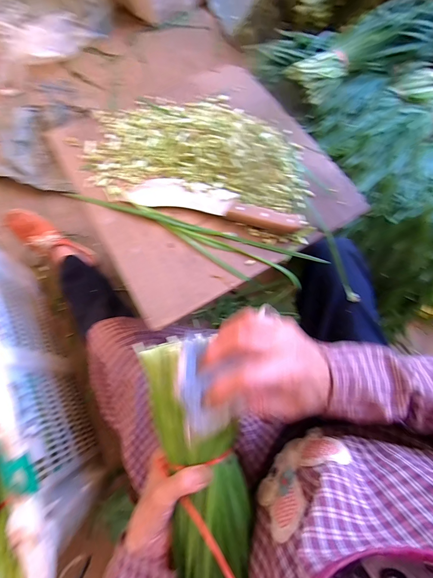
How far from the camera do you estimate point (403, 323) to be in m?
0.729

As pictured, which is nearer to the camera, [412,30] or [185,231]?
[185,231]

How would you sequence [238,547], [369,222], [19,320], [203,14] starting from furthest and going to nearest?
1. [203,14]
2. [369,222]
3. [19,320]
4. [238,547]

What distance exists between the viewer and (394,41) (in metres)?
0.690

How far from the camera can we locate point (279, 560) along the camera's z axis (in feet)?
0.732

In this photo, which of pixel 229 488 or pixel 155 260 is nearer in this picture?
pixel 229 488

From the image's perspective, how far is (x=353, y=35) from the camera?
629 millimetres

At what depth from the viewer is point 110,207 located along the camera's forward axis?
43.3cm

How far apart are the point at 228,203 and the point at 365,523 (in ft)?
1.335

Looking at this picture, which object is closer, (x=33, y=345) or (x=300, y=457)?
(x=300, y=457)

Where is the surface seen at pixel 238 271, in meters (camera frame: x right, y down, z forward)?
(0.034, -0.027, 0.419)

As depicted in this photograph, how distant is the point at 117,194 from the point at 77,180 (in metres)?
0.081

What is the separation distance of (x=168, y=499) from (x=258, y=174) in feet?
1.507

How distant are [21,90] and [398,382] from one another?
55.43 inches

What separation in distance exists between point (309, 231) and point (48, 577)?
0.560 meters

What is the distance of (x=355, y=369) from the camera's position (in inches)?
10.43

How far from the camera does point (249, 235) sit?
0.437 meters

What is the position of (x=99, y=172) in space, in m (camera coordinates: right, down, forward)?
(-0.205, -0.204, 0.468)

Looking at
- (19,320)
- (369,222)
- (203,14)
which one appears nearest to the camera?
(19,320)

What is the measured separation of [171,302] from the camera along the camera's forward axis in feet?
1.298

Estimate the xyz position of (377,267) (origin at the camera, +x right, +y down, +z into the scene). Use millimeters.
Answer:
(392, -53, 653)

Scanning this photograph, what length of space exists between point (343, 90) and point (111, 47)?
3.296 feet

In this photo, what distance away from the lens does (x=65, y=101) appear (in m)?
0.974
